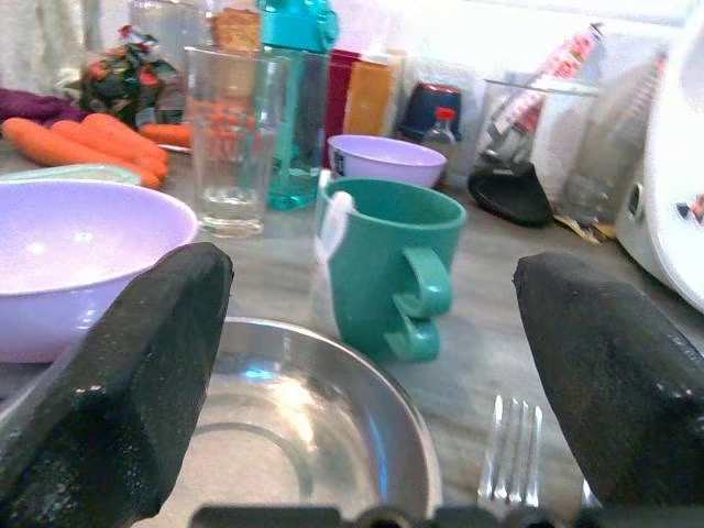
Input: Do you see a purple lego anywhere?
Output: no
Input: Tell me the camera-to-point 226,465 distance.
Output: Its depth is about 18.3 centimeters.
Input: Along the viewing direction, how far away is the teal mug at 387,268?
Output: Close to 22.1 centimeters.
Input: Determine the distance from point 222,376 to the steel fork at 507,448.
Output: About 14.1 centimeters, straight-line.
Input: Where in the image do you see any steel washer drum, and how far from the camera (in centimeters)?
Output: I can't find the steel washer drum in this picture.
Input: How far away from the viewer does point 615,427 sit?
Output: Roughly 6.6 centimeters.
